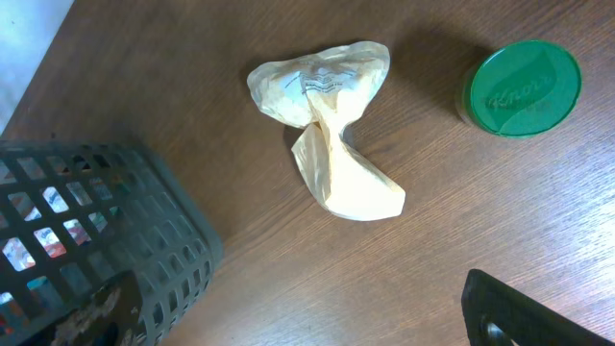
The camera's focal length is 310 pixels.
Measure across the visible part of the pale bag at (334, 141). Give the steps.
Physical span ≈ 16.7 cm
Endpoints: (315, 53), (351, 218)
Apparent span = √((351 - 315)² + (218 - 53)²) = 169 px
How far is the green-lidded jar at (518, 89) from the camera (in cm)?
21.1
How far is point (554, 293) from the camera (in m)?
0.31
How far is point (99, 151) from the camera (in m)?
0.35
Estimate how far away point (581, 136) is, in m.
0.28
